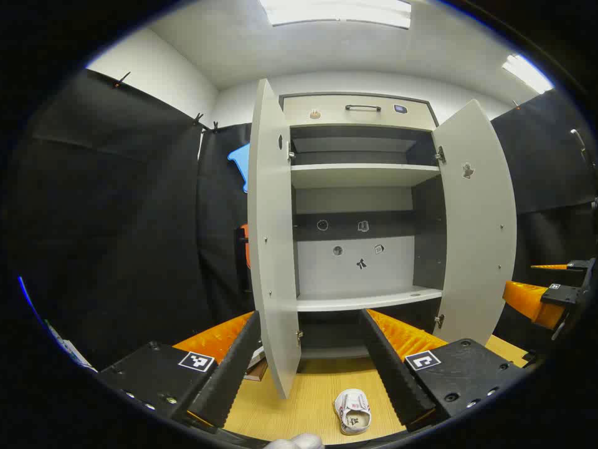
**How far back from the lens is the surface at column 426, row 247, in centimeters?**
59.0 centimeters

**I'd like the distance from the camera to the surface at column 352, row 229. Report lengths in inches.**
28.9 inches

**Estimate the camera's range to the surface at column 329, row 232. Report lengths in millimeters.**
742 millimeters

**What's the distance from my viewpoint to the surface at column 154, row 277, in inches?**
27.4 inches

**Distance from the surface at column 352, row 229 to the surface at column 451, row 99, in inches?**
89.6 inches

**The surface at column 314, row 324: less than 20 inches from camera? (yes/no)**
no

